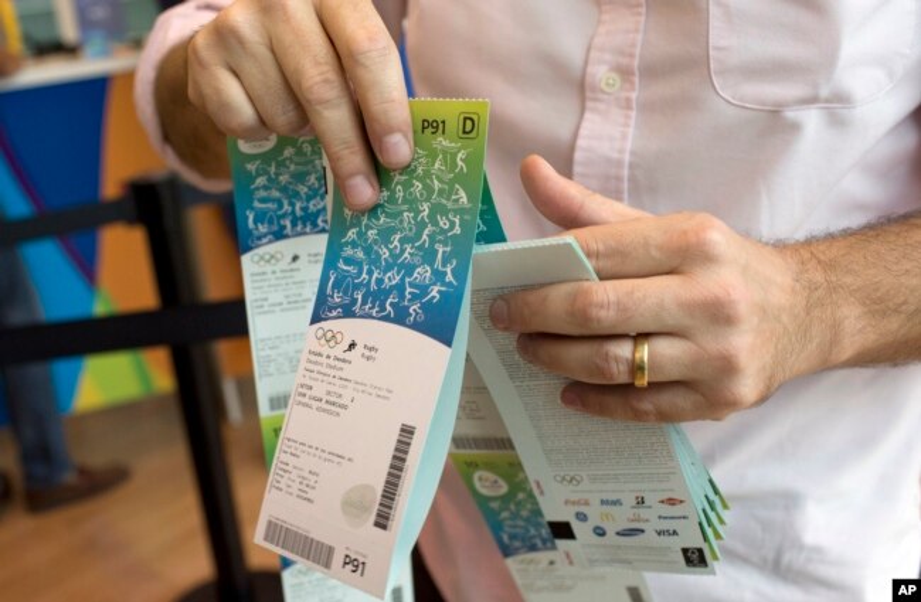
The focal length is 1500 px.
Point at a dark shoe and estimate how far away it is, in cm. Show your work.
Pixel: (75, 487)
Opposite edges: (26, 504), (126, 470)
Span in pixels = √((126 − 26)² + (504 − 470)²) = 106 px
Physical span ≈ 27.0 cm
Depth = focal length × physical span / span in pixels = 1500 × 27.0 / 106 = 382.1 cm
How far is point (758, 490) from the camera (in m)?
1.372
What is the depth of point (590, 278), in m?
1.100
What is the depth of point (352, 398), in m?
1.114
